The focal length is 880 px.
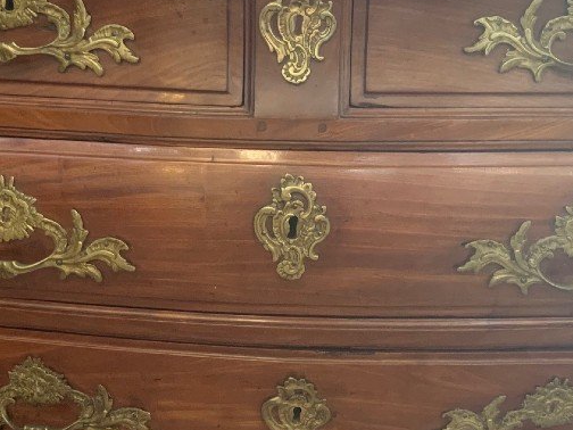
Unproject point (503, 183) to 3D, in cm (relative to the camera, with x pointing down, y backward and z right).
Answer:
(-4, -103, 26)

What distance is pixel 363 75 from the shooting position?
1.02 metres

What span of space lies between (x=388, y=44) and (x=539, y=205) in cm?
26

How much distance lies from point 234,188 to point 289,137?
0.29 feet

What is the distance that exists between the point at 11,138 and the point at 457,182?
1.77 ft

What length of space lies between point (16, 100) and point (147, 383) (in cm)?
39

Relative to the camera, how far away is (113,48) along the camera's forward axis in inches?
40.5

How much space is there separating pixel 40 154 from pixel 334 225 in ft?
1.19

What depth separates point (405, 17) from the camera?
1.01 m

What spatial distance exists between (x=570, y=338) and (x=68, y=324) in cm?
64

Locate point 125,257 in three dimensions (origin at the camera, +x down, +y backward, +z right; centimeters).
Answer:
(5, -107, -20)

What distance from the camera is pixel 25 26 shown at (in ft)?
3.43

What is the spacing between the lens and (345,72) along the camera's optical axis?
1.02 meters

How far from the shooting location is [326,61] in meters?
1.02

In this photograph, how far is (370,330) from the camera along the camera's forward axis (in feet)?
3.56

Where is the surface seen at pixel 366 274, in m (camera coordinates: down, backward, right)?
(0.07, -1.06, 0.10)

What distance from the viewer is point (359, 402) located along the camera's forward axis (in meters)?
1.12

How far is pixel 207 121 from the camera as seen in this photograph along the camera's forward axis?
40.6 inches
